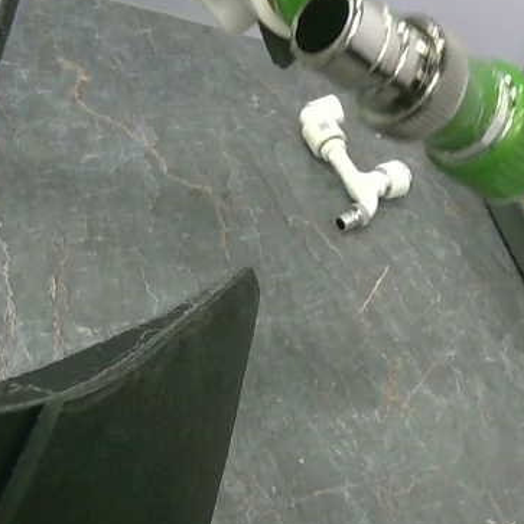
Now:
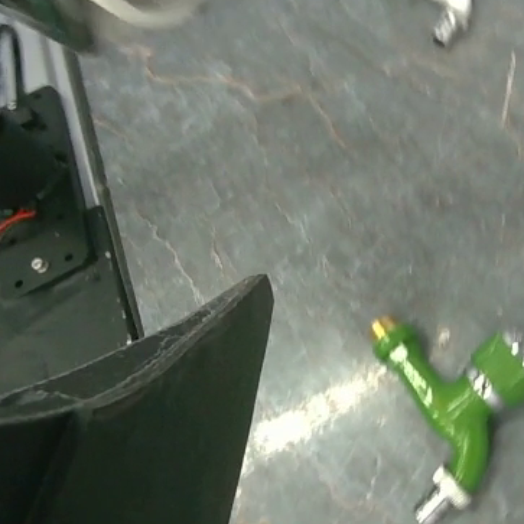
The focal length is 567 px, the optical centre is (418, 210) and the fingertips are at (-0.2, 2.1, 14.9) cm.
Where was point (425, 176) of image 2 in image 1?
[285, 318]
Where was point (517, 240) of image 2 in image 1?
[338, 406]
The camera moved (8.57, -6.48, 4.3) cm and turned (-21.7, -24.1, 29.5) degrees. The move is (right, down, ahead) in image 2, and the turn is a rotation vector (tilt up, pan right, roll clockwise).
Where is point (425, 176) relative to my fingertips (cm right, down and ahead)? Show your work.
Same point in image 1: (285, 318)
Lens distortion: small
Corrected for the turn = (285, 318) rotated by (21.7, 24.1, -29.5) degrees = (534, 97)
Shift in x = 534 - 425 = 109 px
Pixels from centre = 534 - 418 = 116 px
Depth = (focal length × move right - pixels from centre × move ahead) / shift = (567 × 8.57 - 116 × 4.3) / 109 = (4859.19 - 498.8) / 109 = 4360.39 / 109 = 40.0 cm
Right of the camera = (x - centre x) × depth / focal length = (425 - 418) × 40.0 / 567 = 0.5 cm
Down from the camera = (y - centre y) × depth / focal length = (176 - 210) × 40.0 / 567 = -2.4 cm
Offset = (right, down, depth) - fingertips = (0.5, -2.4, 40.0) - (-0.2, 2.1, 14.9) = (0.7, -4.5, 25.1) cm
Would the fingertips close on that exact spot? no
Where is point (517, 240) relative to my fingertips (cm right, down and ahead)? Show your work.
Same point in image 1: (338, 406)
Lens distortion: small
Corrected for the turn = (338, 406) rotated by (21.7, 24.1, -29.5) degrees = (625, 146)
Shift in x = 625 - 517 = 108 px
Pixels from centre = 625 - 418 = 207 px
Depth = (focal length × move right - pixels from centre × move ahead) / shift = (567 × 8.57 - 207 × 4.3) / 108 = (4859.19 - 890.1) / 108 = 3969.09 / 108 = 36.8 cm
Right of the camera = (x - centre x) × depth / focal length = (517 - 418) × 36.8 / 567 = 6.4 cm
Down from the camera = (y - centre y) × depth / focal length = (240 - 210) × 36.8 / 567 = 1.9 cm
Offset = (right, down, depth) - fingertips = (6.4, 1.9, 36.8) - (-0.2, 2.1, 14.9) = (6.6, -0.2, 21.9) cm
Would the fingertips close on that exact spot? no
